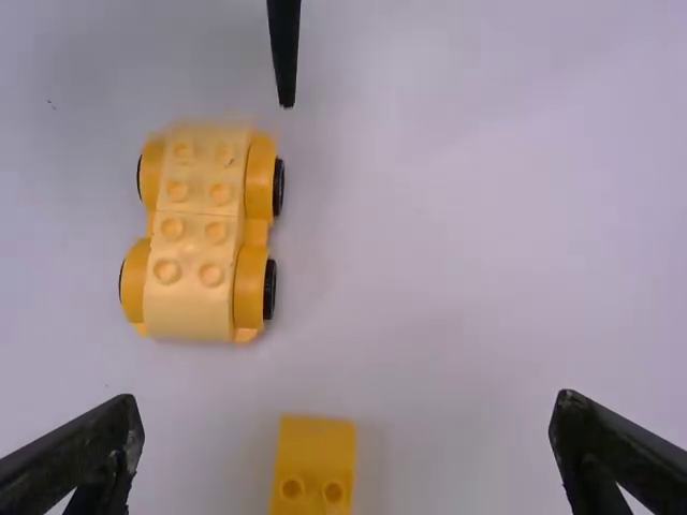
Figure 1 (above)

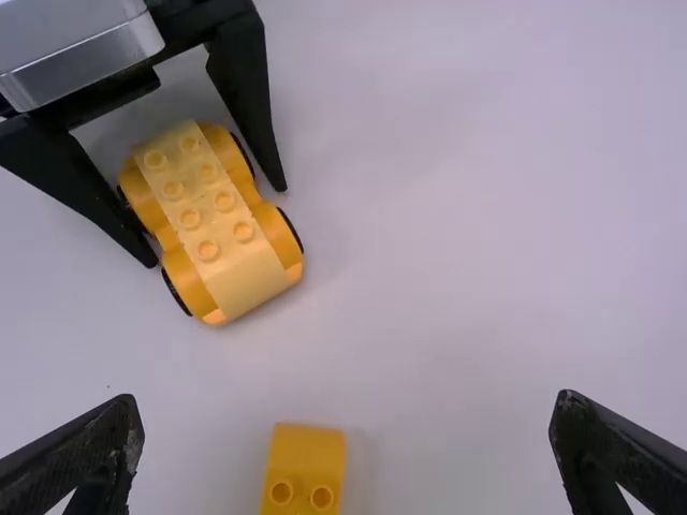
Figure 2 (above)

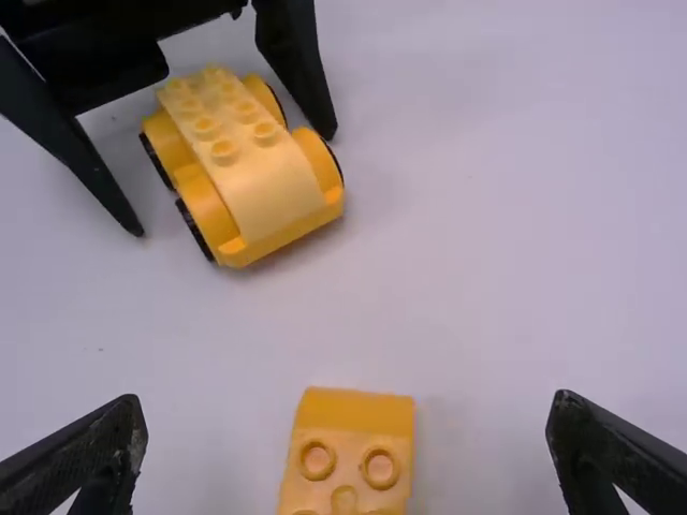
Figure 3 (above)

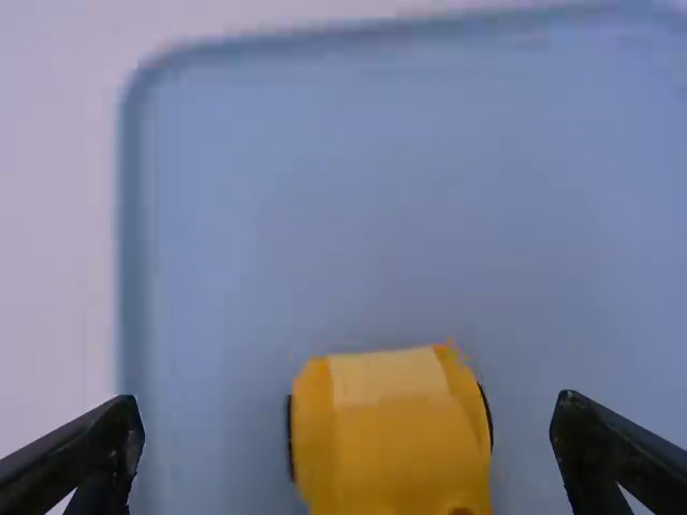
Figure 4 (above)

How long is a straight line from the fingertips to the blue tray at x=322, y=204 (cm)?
The gap between the jaw tips and the blue tray at x=322, y=204 is about 9.0 cm.
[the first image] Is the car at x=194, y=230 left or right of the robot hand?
With respect to the fingers, the car at x=194, y=230 is located on the left.
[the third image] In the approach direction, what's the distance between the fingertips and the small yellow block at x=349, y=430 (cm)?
Projected onto the approach axis, the distance from the fingertips to the small yellow block at x=349, y=430 comes to 0.9 cm.
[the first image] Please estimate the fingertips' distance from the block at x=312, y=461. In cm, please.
The block at x=312, y=461 sits 8.1 cm from the gripper's fingertips.
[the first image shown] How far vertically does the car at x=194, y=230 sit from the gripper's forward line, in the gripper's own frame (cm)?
In the tool frame, the up-or-down offset from the tool line to the car at x=194, y=230 is 1.4 cm up.
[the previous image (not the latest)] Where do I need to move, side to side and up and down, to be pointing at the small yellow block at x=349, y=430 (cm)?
Aiming the tool tip at the small yellow block at x=349, y=430 without moving forward requires 0.0 cm right and 1.4 cm down.
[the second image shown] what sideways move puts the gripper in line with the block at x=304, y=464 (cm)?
I need to move sideways to line up with the block at x=304, y=464, and the move is 1.7 cm left.
